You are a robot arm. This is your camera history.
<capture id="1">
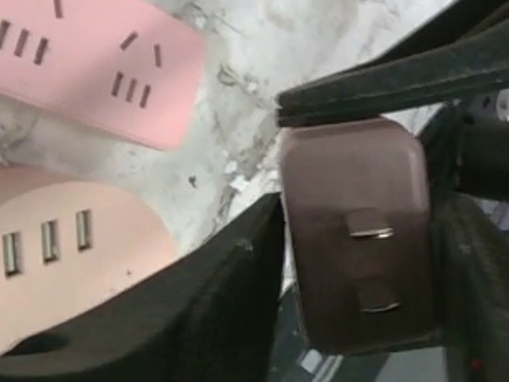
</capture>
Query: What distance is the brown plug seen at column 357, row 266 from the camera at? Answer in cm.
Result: 13.2 centimeters.
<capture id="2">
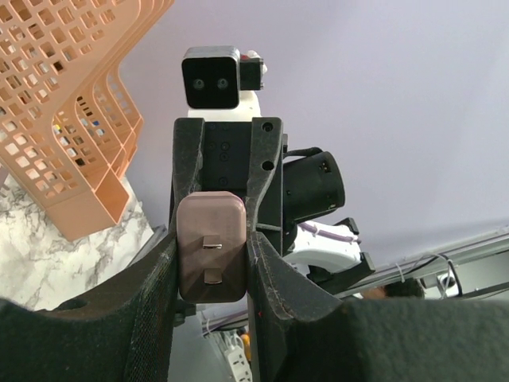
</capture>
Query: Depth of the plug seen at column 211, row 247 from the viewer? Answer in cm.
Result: 12.8 centimeters.
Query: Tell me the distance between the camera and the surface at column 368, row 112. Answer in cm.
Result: 77.4 centimeters.
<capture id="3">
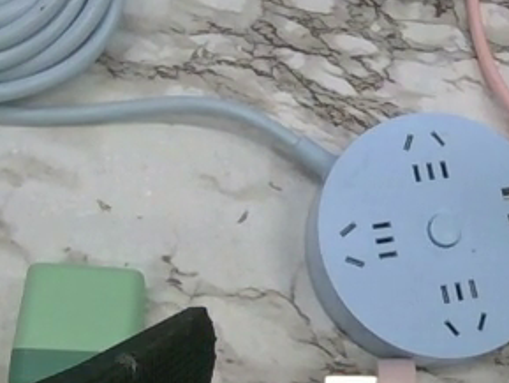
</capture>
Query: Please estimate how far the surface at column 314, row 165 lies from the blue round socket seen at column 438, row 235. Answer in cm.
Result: 6.2 centimeters.
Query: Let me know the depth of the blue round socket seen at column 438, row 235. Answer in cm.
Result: 31.2 centimeters.
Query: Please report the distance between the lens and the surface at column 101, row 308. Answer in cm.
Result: 29.9 centimeters.
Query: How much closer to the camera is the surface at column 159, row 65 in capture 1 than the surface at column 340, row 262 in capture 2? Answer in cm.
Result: 27.5 centimeters.
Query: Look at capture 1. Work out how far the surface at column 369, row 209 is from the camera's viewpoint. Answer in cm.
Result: 12.8 centimeters.
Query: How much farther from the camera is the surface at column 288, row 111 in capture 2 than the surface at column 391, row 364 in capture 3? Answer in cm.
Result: 48.2 centimeters.
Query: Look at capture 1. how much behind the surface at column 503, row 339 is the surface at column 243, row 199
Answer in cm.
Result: 26.8 centimeters.
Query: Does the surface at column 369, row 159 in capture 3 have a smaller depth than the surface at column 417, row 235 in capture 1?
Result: No.
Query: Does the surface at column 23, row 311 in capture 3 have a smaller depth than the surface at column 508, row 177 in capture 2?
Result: Yes.
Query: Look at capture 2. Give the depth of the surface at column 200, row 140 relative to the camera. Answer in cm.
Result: 23.6 centimeters.
